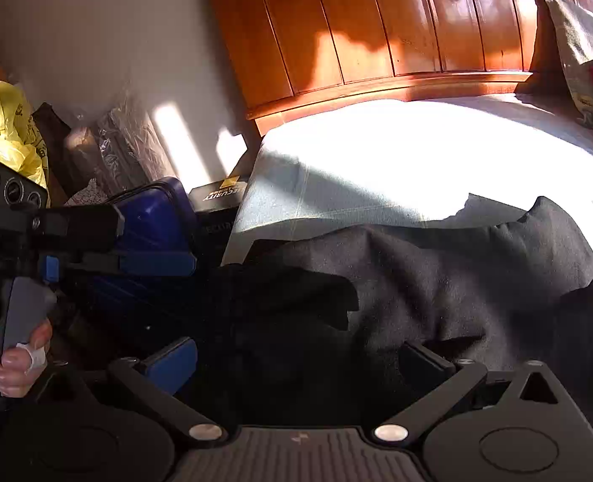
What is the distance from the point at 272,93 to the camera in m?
0.70

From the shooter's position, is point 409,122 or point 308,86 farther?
point 308,86

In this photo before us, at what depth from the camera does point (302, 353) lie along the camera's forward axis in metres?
0.19

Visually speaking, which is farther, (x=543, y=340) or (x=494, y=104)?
(x=494, y=104)

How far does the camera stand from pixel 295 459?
0.05 metres

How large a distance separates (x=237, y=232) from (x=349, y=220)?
0.474 ft

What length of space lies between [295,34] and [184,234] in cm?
52.8

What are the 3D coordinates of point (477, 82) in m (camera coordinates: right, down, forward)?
(0.440, -0.402, 0.610)

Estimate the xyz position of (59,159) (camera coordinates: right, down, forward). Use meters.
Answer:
(-0.869, -0.322, 0.888)

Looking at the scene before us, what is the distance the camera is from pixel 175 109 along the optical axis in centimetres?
87.6

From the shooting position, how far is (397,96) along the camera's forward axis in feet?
2.18

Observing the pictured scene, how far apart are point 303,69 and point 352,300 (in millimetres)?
636

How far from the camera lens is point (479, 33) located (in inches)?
21.31

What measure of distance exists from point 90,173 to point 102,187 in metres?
0.08

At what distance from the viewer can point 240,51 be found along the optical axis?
25.38 inches

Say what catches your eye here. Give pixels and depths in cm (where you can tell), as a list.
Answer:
- black garment (457, 283): 18.7 cm
- yellow plastic bag (2, 126)
- wooden headboard (374, 34): 59.4 cm
- bed (352, 156): 46.1 cm
- blue suitcase (157, 214): 61.2 cm

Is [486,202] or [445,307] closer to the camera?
[445,307]

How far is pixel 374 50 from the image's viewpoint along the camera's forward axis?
0.62 meters
